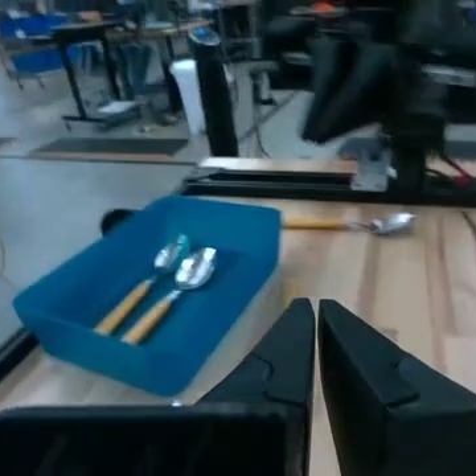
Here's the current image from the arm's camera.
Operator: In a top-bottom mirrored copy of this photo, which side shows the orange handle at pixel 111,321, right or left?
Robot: left
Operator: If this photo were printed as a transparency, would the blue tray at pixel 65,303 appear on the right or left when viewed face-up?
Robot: left
